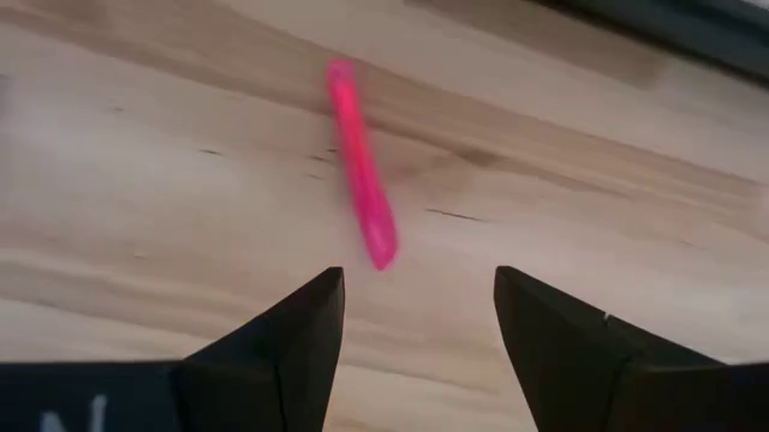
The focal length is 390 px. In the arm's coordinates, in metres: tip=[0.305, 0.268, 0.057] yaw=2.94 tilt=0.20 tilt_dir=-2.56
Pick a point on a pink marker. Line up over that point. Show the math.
Pink marker: pixel (369, 199)
Spot straight below the gripper: (390, 232)
Error right in the image: about -0.009 m
Error up in the image: about 0.014 m
Image right, in the arm's axes = (cos(yaw), sin(yaw)) = (cos(2.94), sin(2.94)) = (-0.980, 0.200)
Image up, in the arm's axes = (-sin(yaw), cos(yaw)) = (-0.200, -0.980)
Move = error right * image right + error up * image up = -0.009 * (-0.980, 0.200) + 0.014 * (-0.200, -0.980) = (0.006, -0.016) m
New position = tip + move = (0.305, 0.268) + (0.006, -0.016) = (0.311, 0.252) m
Length of the move = sqrt(0.006^2 + (-0.016)^2) = 0.017 m
Already lined up (within 0.02 m)? 0.017 < 0.02, so yes
